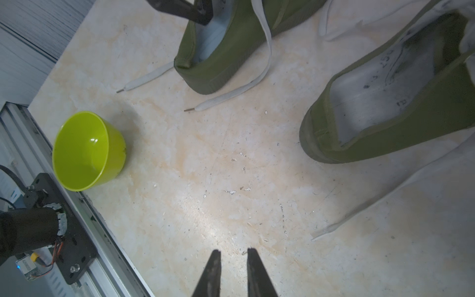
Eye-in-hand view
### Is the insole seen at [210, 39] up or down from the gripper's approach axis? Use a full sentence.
For pointing at the insole seen at [210, 39], the required vertical shift in the gripper's frame is up.

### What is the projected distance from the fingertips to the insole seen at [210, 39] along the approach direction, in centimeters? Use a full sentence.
Along the tool axis, the insole seen at [210, 39] sits beyond the tool tip by 17.7 centimeters.

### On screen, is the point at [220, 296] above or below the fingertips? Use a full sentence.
In the photo, the point at [220, 296] is below the fingertips.

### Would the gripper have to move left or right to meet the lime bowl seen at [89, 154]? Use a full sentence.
With respect to the fingers, the lime bowl seen at [89, 154] is located on the left.

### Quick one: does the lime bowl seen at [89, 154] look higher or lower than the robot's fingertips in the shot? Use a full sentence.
The lime bowl seen at [89, 154] is higher in the shot.

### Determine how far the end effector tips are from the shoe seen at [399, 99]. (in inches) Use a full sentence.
The shoe seen at [399, 99] lies roughly 8.9 inches from the fingertips.

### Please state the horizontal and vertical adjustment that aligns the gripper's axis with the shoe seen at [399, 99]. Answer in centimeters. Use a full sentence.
The sideways and vertical offset from the gripper's axis to the shoe seen at [399, 99] is 17.8 centimeters right and 5.8 centimeters up.

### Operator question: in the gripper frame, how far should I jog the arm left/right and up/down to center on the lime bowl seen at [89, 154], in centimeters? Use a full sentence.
The alignment correction needed for the lime bowl seen at [89, 154] in the end effector's frame is 25.6 centimeters left and 3.9 centimeters down.

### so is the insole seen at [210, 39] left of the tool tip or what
Yes

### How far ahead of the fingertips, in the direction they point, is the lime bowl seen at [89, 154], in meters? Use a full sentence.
Projected onto the approach axis, the distance from the fingertips to the lime bowl seen at [89, 154] comes to 0.196 meters.

